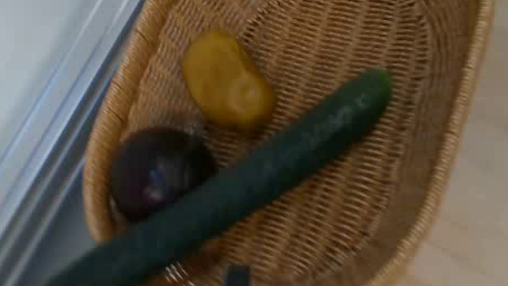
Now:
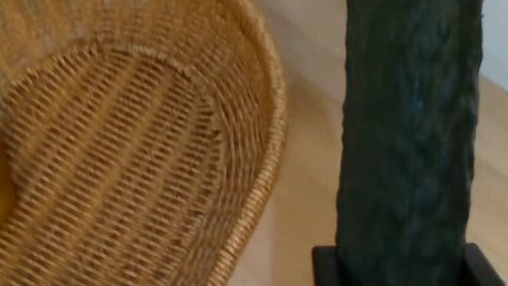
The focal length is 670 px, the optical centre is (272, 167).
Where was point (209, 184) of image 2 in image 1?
[423, 55]
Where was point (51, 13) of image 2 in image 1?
out of view
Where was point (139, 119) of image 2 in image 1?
[354, 23]
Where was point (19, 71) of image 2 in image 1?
[251, 12]
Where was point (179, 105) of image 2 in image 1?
[384, 4]
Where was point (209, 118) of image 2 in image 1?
[411, 8]
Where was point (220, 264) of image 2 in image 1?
[469, 78]
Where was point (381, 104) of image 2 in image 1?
out of view
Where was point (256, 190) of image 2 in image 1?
[484, 22]
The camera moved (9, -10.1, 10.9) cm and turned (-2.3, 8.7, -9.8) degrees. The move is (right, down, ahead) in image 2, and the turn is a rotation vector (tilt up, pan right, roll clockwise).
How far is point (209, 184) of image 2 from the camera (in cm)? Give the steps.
In image 1: (423, 55)
Lens distortion: small
With the camera's turn undone = (423, 55) rotated by (2.3, -8.7, 9.8) degrees = (339, 49)
Shift in y = 49 - 184 = -135 px
Pixels from centre = 49 - 167 = -118 px
Depth = (focal length × move down - pixels from centre × move ahead) / shift = (670 × (-10.1) - (-118) × 10.9) / (-135) = (-6767 - (-1286.2)) / (-135) = -5480.8 / (-135) = 40.6 cm
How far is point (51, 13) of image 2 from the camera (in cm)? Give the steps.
In image 1: out of view, so can't triangulate
Depth ≈ 45.0 cm
